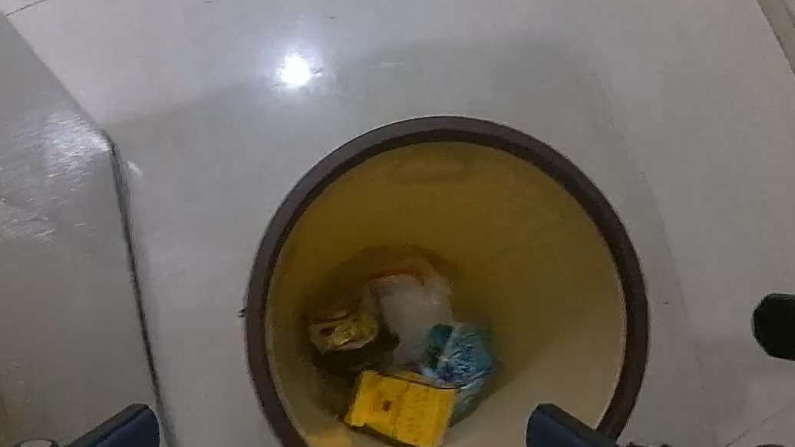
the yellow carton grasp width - 6.4 cm
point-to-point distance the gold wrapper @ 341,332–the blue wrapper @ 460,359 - 10.9 cm
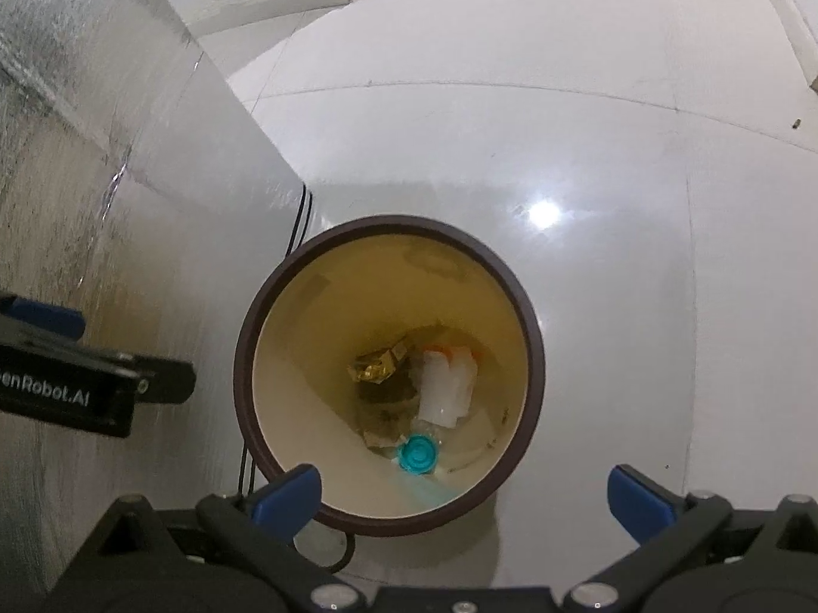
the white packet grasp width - 7.0 cm
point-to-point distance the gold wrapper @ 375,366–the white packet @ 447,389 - 9.0 cm
